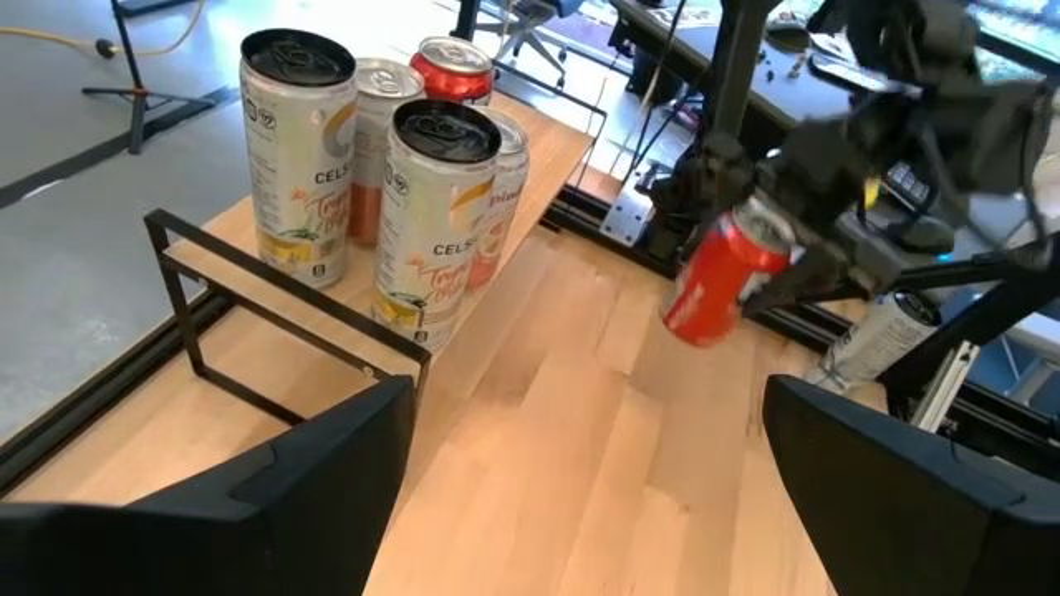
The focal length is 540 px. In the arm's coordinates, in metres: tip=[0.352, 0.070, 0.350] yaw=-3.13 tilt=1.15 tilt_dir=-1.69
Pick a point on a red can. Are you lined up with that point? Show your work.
Red can: pixel (741, 254)
Spot straight below the gripper: below the picture
Error right in the picture ~ 0.191 m
Error up in the picture ~ 0.257 m
Picture right, in the arm's axes = (cos(yaw), sin(yaw)) = (cos(-3.13), sin(-3.13)) = (-1.000, -0.012)
Picture up, in the arm's axes = (-sin(yaw), cos(yaw)) = (0.012, -1.000)
Move = error right * picture right + error up * picture up = 0.191 * (-1.000, -0.012) + 0.257 * (0.012, -1.000) = (-0.188, -0.259) m
New position = tip + move = (0.352, 0.070) + (-0.188, -0.259) = (0.164, -0.189) m
Distance to move = sqrt((-0.188)**2 + (-0.259)**2) = 0.320 m
Lined up (within 0.02 m)? 0.320 >= 0.02, so no
